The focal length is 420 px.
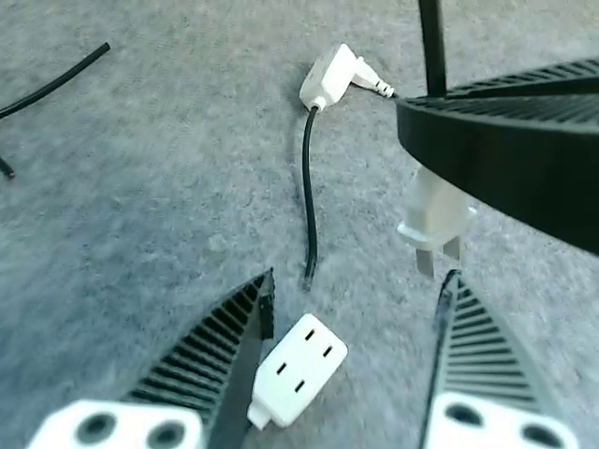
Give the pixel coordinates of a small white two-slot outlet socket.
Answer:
(299, 369)

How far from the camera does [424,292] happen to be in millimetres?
239

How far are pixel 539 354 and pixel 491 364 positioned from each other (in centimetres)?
15.1

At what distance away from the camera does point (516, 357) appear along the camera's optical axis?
3.43 inches

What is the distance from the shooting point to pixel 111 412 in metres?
0.075

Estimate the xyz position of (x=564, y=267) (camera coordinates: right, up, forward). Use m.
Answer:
(0.147, -0.026, 0.228)

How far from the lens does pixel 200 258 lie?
28.3 cm

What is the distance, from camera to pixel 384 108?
326mm

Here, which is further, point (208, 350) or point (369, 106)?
point (369, 106)

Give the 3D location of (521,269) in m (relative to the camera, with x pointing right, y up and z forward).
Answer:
(0.126, -0.028, 0.233)

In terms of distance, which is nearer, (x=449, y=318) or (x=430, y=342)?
(x=449, y=318)

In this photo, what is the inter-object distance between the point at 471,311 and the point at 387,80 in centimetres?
27.6

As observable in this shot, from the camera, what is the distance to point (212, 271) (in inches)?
10.85

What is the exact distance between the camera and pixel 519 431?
7.1 cm

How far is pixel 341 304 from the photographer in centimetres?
24.7

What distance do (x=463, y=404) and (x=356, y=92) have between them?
0.301 metres

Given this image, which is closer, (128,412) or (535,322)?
(128,412)
